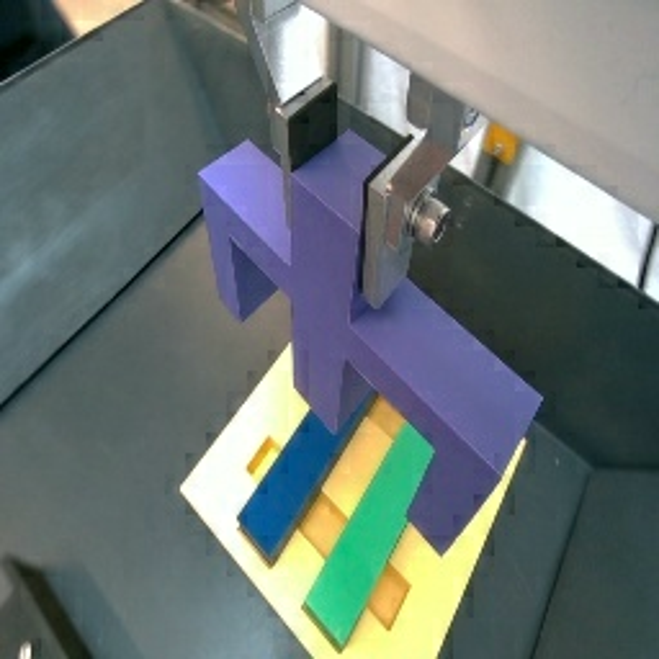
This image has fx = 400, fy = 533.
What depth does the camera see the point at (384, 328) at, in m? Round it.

around 0.15 m

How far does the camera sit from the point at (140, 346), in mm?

around 480 mm

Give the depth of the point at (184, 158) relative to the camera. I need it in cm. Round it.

around 56 cm

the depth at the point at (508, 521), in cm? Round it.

around 40 cm

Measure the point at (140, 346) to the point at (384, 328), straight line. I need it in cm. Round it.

around 41 cm

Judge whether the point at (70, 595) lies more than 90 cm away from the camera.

no

